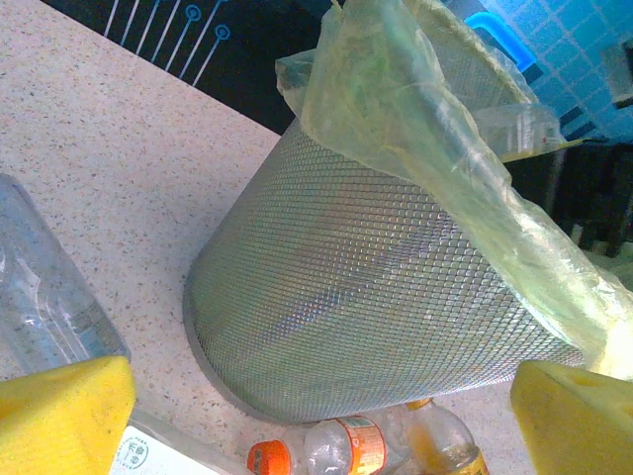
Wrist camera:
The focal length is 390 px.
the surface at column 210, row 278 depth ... 30.3 cm
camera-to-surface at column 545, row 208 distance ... 23.0 cm
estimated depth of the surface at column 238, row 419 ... 32.1 cm
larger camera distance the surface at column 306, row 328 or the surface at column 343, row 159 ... the surface at column 306, row 328
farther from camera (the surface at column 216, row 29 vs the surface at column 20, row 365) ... the surface at column 216, row 29
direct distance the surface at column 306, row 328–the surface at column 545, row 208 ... 16.0 cm
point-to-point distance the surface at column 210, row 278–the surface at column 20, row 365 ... 13.3 cm
